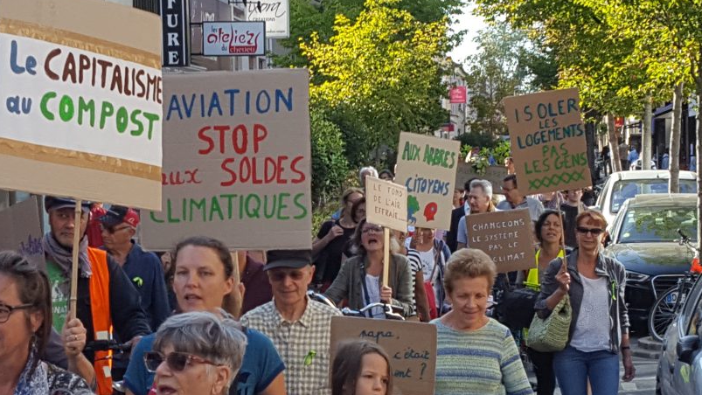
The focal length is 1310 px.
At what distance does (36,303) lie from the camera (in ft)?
13.9

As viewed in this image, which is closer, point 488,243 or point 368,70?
point 488,243

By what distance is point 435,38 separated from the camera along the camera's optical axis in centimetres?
3492

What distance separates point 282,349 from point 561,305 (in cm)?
324

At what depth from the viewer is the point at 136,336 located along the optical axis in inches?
249

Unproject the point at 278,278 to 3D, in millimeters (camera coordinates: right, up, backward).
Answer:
(-321, -357, -5800)

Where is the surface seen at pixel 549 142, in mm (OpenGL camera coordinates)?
(1554, 435, -10314)

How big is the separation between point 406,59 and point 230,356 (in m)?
28.0

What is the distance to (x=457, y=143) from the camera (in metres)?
10.9

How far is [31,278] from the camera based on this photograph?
4243 millimetres

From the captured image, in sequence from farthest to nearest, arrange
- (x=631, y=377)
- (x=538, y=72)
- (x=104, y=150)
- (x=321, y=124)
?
(x=538, y=72), (x=321, y=124), (x=631, y=377), (x=104, y=150)

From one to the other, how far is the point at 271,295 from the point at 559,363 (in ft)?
6.65

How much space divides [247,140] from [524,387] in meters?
1.82

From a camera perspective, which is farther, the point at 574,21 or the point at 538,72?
the point at 538,72

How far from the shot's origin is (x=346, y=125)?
3133cm

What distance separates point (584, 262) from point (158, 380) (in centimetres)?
529

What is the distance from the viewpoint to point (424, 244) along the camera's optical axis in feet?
36.0

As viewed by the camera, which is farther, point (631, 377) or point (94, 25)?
point (631, 377)

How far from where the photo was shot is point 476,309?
6148 millimetres

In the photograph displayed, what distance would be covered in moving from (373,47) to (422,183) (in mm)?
20804

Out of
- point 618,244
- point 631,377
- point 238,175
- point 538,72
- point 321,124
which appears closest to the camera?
point 238,175

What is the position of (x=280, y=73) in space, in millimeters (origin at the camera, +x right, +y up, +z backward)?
(-355, 619, -6575)

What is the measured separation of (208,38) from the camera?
80.9ft
